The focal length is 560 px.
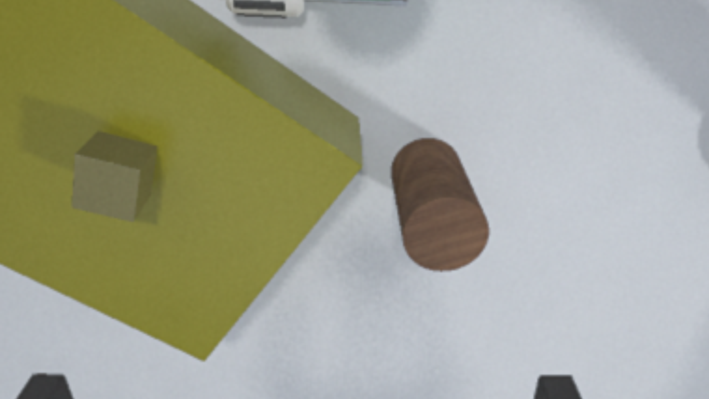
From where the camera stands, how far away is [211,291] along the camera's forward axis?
347mm

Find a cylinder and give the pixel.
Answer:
(437, 206)

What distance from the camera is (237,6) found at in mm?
322

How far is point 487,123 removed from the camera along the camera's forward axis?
38.4cm

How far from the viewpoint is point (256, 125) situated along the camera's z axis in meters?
0.297

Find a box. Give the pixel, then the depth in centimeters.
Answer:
(66, 66), 28.0 centimeters

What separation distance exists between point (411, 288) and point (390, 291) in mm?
17

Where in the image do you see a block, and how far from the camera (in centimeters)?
[112, 176], 27.4 centimeters

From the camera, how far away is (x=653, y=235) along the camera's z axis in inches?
16.91

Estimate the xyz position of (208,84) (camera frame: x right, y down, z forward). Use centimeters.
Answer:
(-7.5, -5.8, 28.6)

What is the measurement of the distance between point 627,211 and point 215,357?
0.354 m

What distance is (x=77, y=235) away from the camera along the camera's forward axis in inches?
12.83

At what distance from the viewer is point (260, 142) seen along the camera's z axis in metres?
0.301

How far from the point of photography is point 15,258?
0.332m

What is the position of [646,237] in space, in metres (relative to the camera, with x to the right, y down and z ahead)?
(0.224, 0.030, 0.430)
